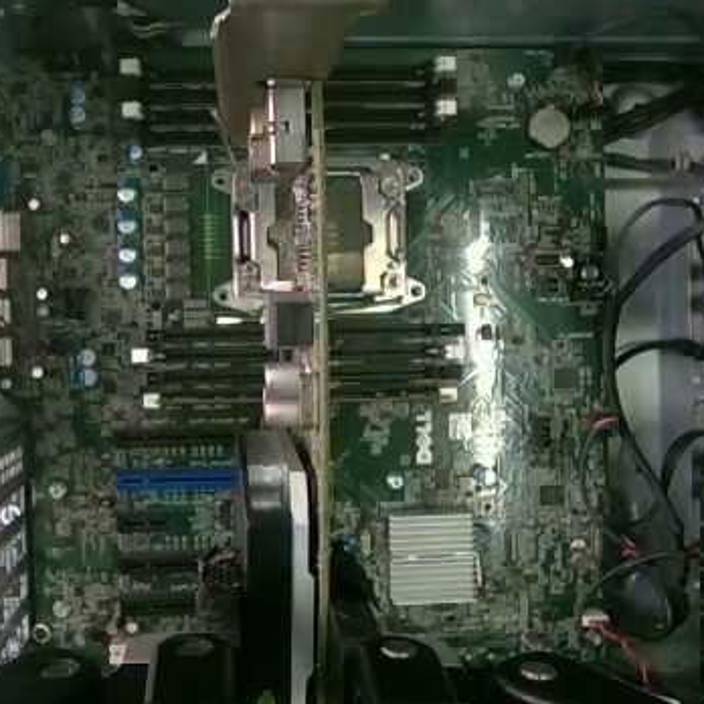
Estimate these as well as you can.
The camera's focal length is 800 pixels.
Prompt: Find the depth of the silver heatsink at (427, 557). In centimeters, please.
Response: About 38.8 centimeters.

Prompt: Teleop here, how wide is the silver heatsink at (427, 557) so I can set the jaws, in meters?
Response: About 0.044 meters.

